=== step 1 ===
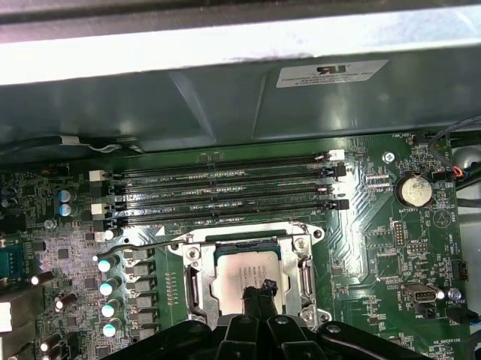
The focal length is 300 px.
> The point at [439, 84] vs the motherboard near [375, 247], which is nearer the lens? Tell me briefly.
That's the point at [439, 84].
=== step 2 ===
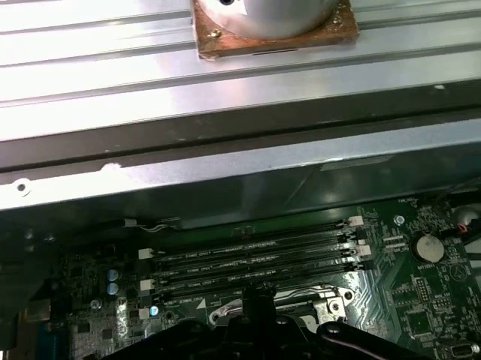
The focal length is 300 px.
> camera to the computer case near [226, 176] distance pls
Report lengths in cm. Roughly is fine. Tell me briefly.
It's 8 cm away.
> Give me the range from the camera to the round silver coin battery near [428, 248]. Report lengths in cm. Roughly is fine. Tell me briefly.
It's roughly 22 cm from the lens.
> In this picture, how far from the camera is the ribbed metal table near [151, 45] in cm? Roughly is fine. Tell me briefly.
About 29 cm.
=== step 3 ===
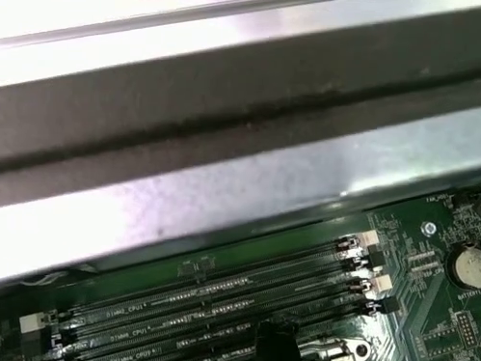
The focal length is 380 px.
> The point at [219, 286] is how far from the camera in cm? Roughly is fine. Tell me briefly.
Around 18 cm.
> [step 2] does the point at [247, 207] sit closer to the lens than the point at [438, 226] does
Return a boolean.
true
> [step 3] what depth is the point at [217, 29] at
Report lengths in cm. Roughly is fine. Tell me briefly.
It's roughly 23 cm from the lens.
